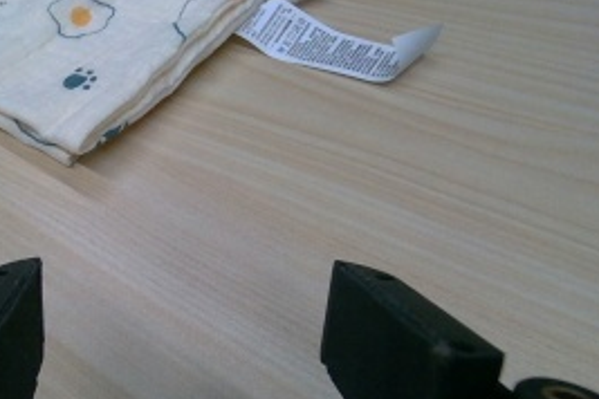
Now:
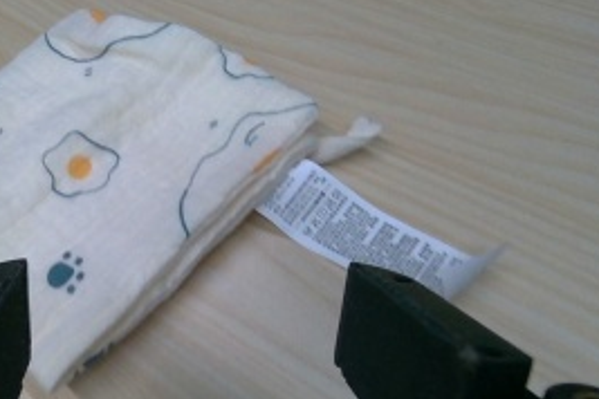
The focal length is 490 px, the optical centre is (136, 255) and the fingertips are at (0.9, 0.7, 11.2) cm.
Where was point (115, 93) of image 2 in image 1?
out of view
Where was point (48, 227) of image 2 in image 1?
[58, 57]
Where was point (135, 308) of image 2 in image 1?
[145, 93]
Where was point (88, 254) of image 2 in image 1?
[98, 66]
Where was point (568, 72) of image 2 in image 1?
out of view
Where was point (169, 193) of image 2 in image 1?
[161, 25]
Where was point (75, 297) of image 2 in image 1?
[90, 90]
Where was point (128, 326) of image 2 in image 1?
[140, 108]
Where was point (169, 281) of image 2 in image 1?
[171, 78]
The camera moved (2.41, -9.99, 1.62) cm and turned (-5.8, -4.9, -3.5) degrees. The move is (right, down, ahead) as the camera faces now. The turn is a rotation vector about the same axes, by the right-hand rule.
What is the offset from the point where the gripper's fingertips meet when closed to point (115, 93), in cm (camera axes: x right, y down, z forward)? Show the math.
Match in image 1: out of view, so can't triangulate
Depth ~ 21.0 cm
Right of the camera = (x - centre x) * depth / focal length = (115 - 136) * 21.0 / 490 = -0.9 cm
Down from the camera = (y - centre y) * depth / focal length = (93 - 255) * 21.0 / 490 = -6.9 cm
Offset = (right, down, depth) - fingertips = (-0.9, -6.9, 21.0) - (0.9, 0.7, 11.2) = (-1.8, -7.6, 9.8) cm
Is that point where the fingertips would close? no
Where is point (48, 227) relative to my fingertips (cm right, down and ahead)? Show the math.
Match in image 1: (58, 57)
Lens distortion: small
Corrected for the turn = (58, 57) rotated by (5.8, 4.9, 3.5) degrees = (112, -5)
Parallax in y = -5 - 227 = -232 px
Pixels from centre = -5 - 255 = -260 px
Depth = (focal length * move down - pixels from centre * move ahead) / parallax = (490 * (-9.99) - (-260) * 1.62) / (-232) = (-4895.1 - (-421.2)) / (-232) = -4473.9 / (-232) = 19.3 cm
Right of the camera = (x - centre x) * depth / focal length = (48 - 136) * 19.3 / 490 = -3.5 cm
Down from the camera = (y - centre y) * depth / focal length = (227 - 255) * 19.3 / 490 = -1.1 cm
Offset = (right, down, depth) - fingertips = (-3.5, -1.1, 19.3) - (0.9, 0.7, 11.2) = (-4.4, -1.8, 8.1) cm
Is that point where the fingertips would close? no
